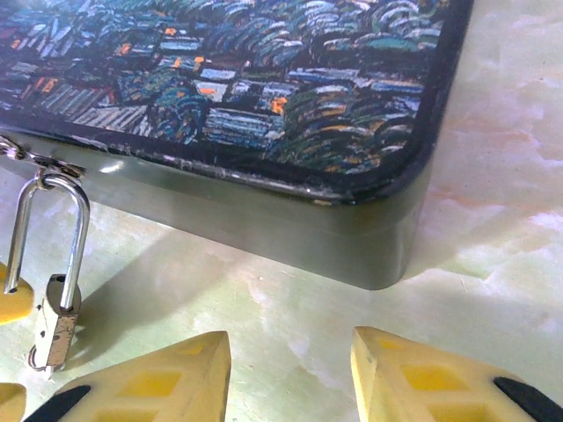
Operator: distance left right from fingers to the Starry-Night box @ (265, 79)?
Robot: 0.6 centimeters to the left
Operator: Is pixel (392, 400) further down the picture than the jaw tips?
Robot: Yes
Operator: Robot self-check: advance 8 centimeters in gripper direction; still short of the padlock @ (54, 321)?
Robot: No
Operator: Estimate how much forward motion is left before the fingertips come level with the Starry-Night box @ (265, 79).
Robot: 1.1 centimeters
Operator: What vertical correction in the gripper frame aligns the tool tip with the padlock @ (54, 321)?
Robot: 2.4 centimeters down
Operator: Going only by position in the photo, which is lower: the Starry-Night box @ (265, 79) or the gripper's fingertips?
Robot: The gripper's fingertips
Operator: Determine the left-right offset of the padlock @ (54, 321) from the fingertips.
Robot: 9.3 centimeters to the left
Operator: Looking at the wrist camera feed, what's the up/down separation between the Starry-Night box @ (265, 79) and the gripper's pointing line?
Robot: 6.7 centimeters up
